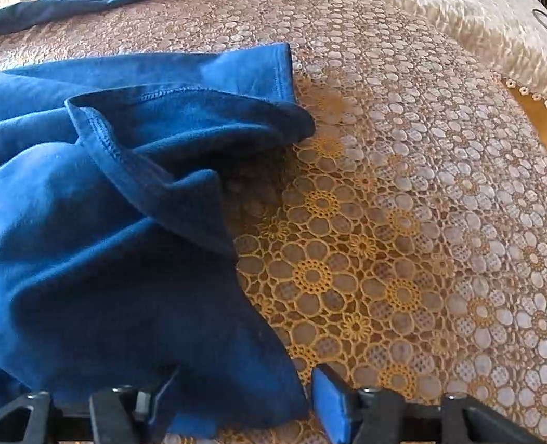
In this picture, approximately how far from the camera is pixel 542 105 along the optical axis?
612 mm

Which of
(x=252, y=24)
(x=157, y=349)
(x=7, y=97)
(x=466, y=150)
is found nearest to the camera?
(x=157, y=349)

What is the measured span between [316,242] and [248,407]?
3.68 inches

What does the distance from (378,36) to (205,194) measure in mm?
290

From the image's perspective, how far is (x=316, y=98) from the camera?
0.265 metres

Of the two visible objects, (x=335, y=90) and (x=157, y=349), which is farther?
(x=335, y=90)

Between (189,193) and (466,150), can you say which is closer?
(189,193)

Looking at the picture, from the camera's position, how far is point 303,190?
217mm

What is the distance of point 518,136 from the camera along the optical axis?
28.5 centimetres

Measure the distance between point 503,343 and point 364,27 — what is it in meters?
0.307

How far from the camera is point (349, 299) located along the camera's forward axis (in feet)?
0.599

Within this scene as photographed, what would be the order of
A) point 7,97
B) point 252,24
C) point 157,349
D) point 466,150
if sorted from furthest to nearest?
1. point 252,24
2. point 466,150
3. point 7,97
4. point 157,349

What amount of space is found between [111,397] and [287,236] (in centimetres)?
13.1

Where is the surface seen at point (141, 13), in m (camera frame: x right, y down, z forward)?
(-0.128, -0.218, 0.336)

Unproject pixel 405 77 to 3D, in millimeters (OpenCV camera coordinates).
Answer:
(112, -127, 301)

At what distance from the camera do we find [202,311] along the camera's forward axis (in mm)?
137

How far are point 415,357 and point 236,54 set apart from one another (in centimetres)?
23.3

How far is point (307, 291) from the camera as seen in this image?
0.183 meters

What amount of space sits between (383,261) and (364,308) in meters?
0.030

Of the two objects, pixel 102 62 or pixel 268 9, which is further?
pixel 268 9

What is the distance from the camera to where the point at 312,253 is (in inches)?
7.67

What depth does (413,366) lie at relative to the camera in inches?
6.56

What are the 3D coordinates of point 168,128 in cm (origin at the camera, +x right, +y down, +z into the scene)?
(-5.0, -4.7, 18.2)
